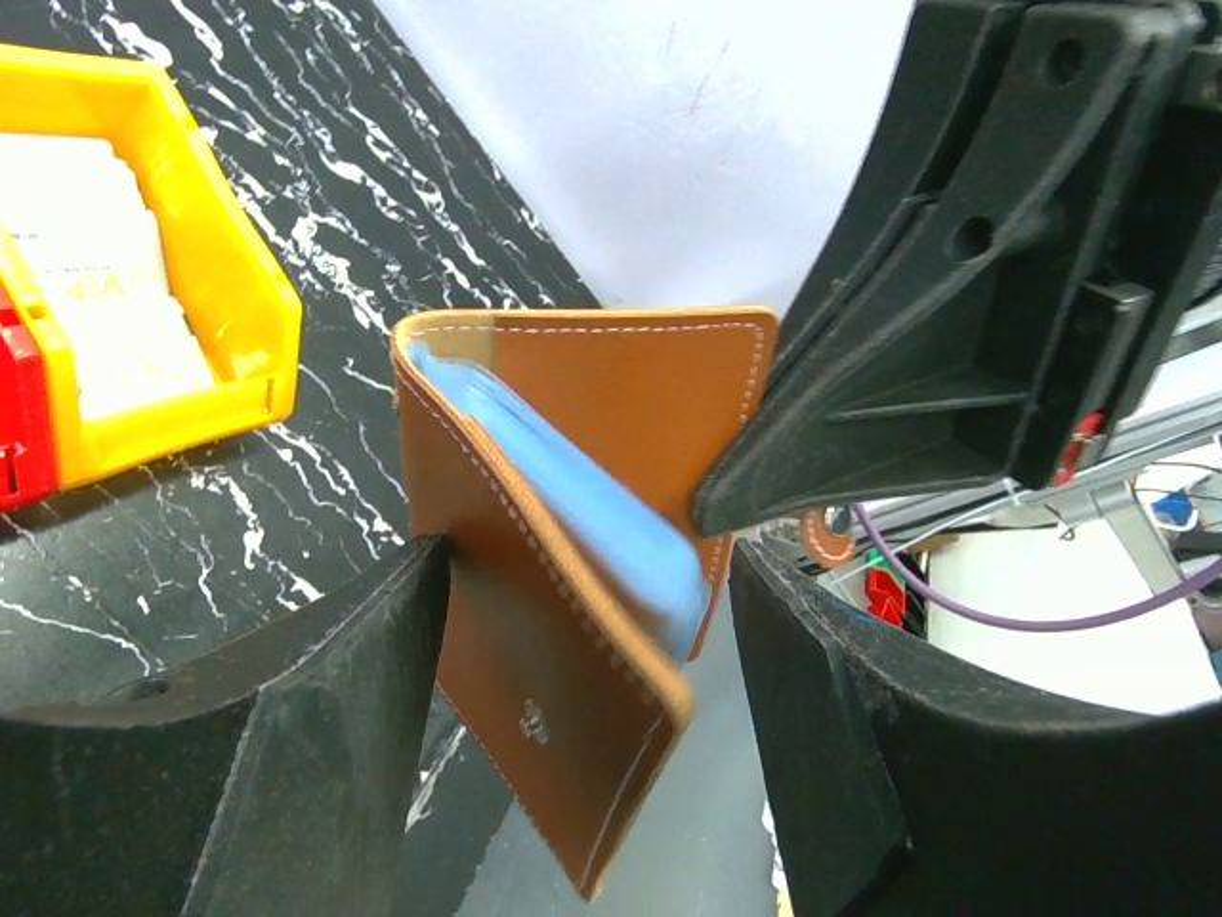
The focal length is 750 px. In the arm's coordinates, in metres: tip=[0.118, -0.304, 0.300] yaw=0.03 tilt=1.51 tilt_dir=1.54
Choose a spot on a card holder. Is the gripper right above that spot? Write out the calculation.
Card holder: pixel (554, 673)
Going straight down, the gripper lands at: (94, 774)
Gap right in the picture ≈ -0.010 m (measured in the arm's xy plane; from this camera angle, the point appears right of the landing spot)
Gap up in the picture ≈ -0.027 m (measured in the arm's xy plane; from this camera angle, the point appears above the landing spot)
Picture right, in the arm's axes = (cos(yaw), sin(yaw)) = (cos(0.03), sin(0.03)) = (1.000, 0.030)
Picture up, in the arm's axes = (-sin(yaw), cos(yaw)) = (-0.030, 1.000)
Move = gap right · picture right + gap up · picture up = -0.010 · (1.000, 0.030) + (-0.027) · (-0.030, 1.000) = (-0.009, -0.027) m
New position = tip + move = (0.118, -0.304) + (-0.009, -0.027) = (0.109, -0.331) m
Length of the move = √((-0.009)² + (-0.027)²) = 0.028 m
Lined up (within 0.02 m)? 0.028 ≥ 0.02, so no
